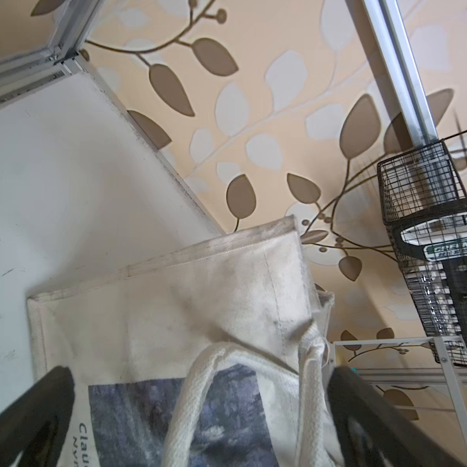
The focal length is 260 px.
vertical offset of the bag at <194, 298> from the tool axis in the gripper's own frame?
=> 0.053 meters down
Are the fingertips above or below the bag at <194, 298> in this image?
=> below
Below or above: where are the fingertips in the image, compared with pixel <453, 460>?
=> above
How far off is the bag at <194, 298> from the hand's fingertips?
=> 0.120 meters
